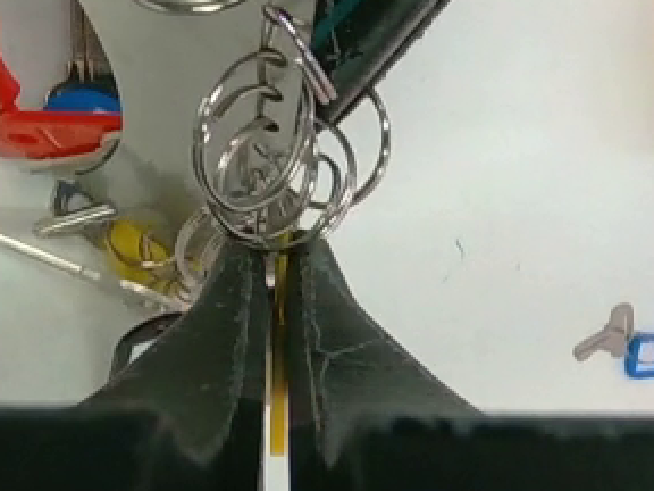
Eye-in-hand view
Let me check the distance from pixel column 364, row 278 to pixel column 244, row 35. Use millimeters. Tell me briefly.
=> Close to 188 millimeters.
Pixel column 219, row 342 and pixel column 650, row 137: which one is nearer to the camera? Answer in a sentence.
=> Pixel column 219, row 342 is in front.
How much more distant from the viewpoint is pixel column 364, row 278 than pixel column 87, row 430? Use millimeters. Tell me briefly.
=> 270 millimeters.
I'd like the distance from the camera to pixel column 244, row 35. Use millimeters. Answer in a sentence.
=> Its depth is about 122 millimeters.
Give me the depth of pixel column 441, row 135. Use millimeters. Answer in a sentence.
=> It's roughly 322 millimeters from the lens.
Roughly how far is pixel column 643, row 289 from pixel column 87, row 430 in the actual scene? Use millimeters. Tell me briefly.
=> Around 450 millimeters.
